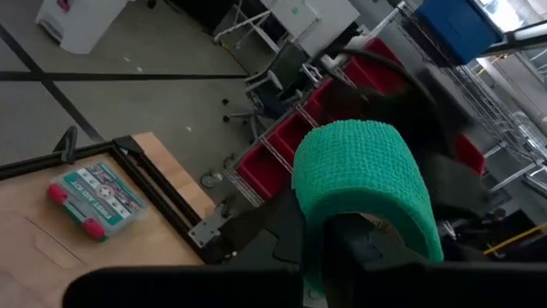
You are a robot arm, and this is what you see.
So which is further, the surface at column 182, row 39 or the fabric near column 364, row 184?
the surface at column 182, row 39
What distance separates the surface at column 199, row 168 from the camera? No need to be exact. Don't use digits.
two hundred thirty centimetres
How far is the surface at column 98, row 34 from me, looking through this camera? No need to be exact. Don't use digits.
two hundred twelve centimetres
How far from the fabric near column 364, row 184 is the surface at column 98, row 34? No need to be exact. Don't use digits.
two hundred fifty-four centimetres
Which of the surface at column 58, row 200 and the surface at column 330, row 28 is the camera farther from?
the surface at column 330, row 28
Is the surface at column 382, row 200 in front of the surface at column 416, row 41, as seen from the camera?
yes
Straight-line distance, the surface at column 199, row 168 to the surface at column 416, row 41? No need to be exact. Don't use digits.
one hundred seventy-six centimetres
